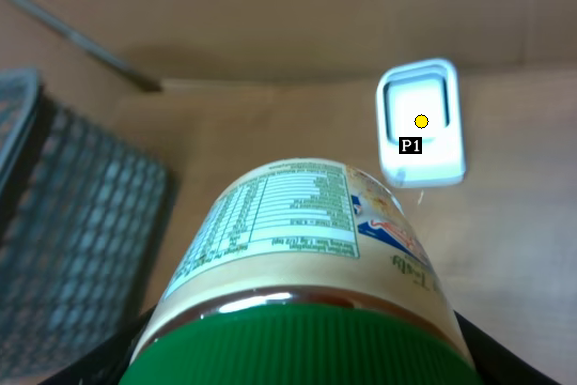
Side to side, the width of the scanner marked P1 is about 92 mm.
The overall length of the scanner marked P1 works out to 146 mm.
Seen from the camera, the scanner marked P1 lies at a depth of 389 mm.
